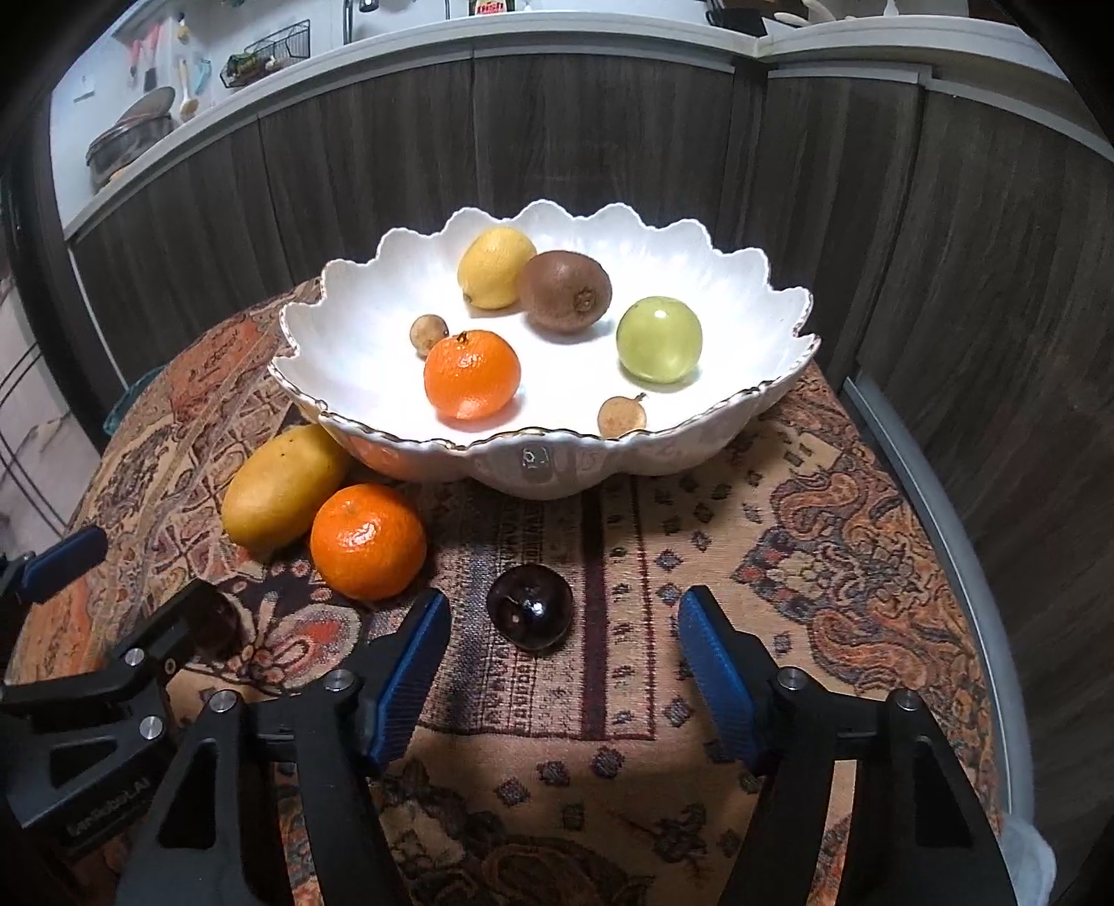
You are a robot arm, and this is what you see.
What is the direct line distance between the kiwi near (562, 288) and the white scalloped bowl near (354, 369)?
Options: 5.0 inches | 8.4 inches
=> 5.0 inches
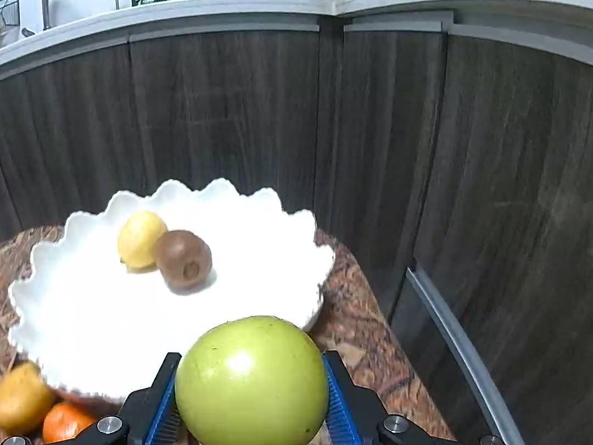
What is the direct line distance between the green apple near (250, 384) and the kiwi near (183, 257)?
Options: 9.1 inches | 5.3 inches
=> 9.1 inches
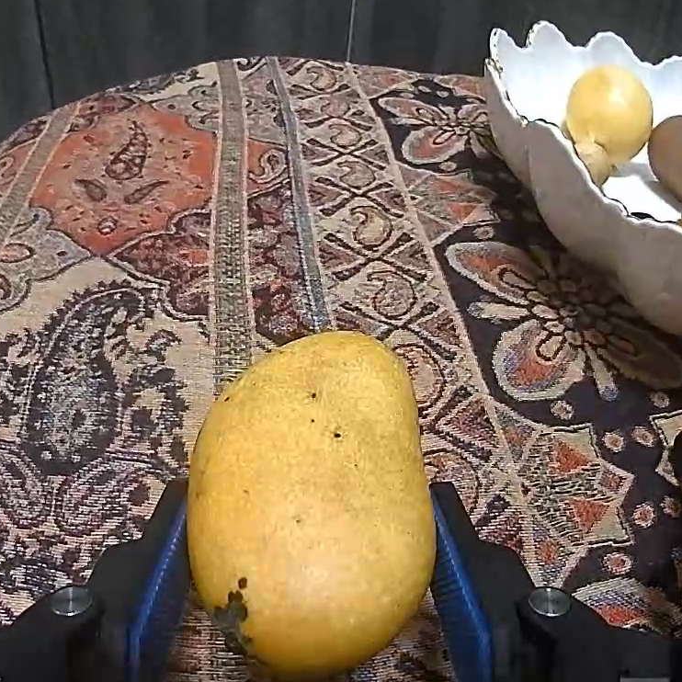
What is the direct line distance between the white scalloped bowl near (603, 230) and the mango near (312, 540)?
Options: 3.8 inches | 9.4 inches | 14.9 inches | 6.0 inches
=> 6.0 inches
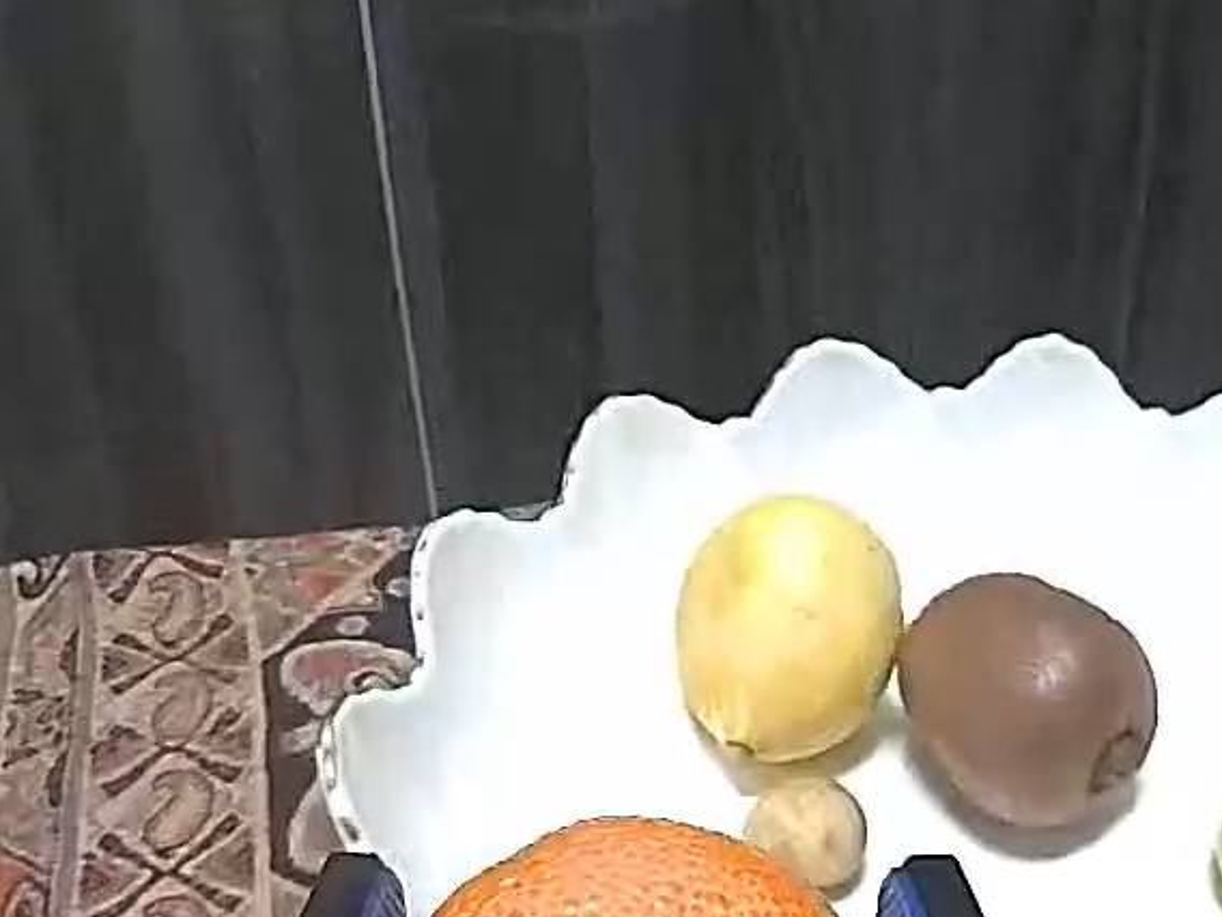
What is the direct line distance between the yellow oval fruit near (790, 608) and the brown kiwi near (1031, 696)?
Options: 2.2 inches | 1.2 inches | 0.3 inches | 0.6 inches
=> 2.2 inches
